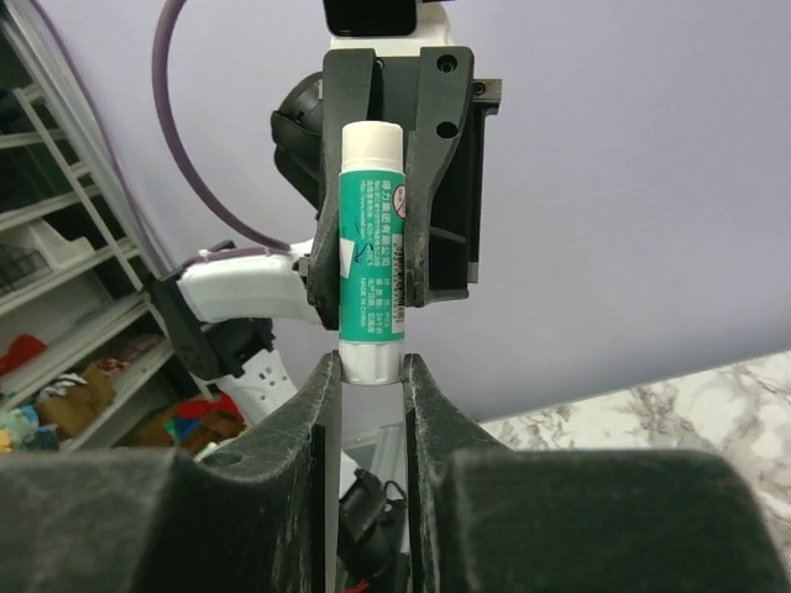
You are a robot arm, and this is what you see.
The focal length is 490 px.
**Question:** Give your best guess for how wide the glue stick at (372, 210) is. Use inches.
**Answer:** 0.7 inches

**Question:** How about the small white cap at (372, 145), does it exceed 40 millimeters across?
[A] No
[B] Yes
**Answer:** A

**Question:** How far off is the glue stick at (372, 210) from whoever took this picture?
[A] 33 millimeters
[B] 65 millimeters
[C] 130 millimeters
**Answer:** C

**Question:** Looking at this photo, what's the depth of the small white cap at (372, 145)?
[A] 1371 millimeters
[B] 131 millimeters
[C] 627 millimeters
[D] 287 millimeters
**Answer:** B

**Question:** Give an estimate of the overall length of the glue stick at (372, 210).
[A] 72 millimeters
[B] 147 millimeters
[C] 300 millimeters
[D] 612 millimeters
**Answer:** A

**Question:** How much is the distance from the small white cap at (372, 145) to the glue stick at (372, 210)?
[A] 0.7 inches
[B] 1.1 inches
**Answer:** A

